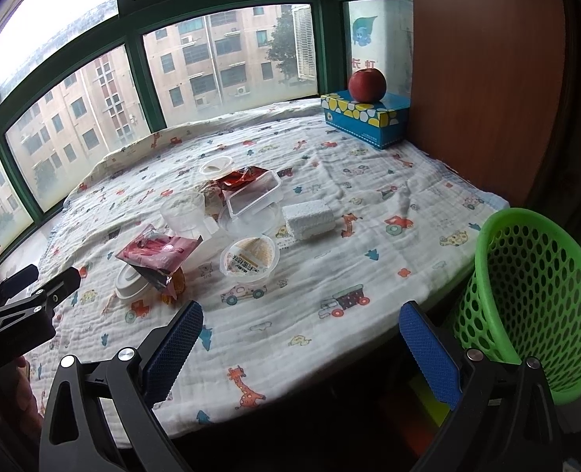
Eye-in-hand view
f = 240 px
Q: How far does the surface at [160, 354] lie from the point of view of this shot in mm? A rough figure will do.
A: roughly 71 mm
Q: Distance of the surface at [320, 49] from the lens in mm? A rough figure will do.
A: roughly 667 mm
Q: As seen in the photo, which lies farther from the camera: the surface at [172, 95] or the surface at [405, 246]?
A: the surface at [172, 95]
